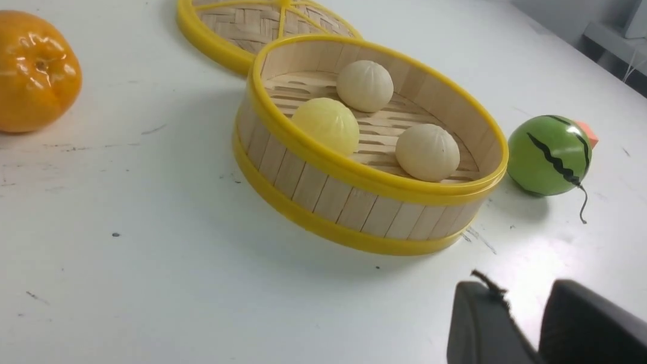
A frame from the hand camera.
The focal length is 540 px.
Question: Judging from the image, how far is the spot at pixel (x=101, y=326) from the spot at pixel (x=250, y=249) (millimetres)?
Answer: About 108 millimetres

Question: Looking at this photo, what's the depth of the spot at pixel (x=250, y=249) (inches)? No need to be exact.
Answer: About 14 inches

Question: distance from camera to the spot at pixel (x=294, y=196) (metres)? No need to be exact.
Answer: About 0.39 metres

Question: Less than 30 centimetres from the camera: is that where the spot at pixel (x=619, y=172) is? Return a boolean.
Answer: False

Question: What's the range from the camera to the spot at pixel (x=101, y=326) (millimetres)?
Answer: About 281 millimetres

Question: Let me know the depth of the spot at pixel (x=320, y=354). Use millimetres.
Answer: About 313 millimetres

